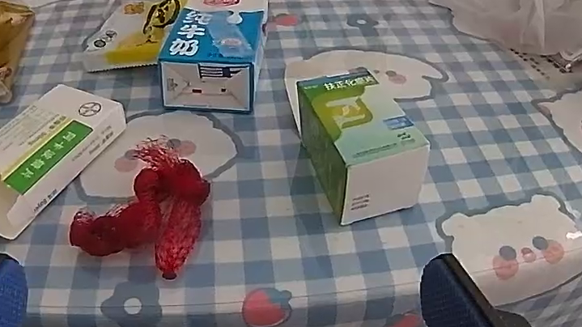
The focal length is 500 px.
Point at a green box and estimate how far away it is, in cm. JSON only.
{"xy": [358, 144], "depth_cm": 24.4}
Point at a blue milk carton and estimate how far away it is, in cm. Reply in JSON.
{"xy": [213, 59], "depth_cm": 32.0}
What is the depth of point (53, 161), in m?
0.280
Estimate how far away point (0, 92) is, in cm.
35.9
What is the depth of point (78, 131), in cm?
29.9
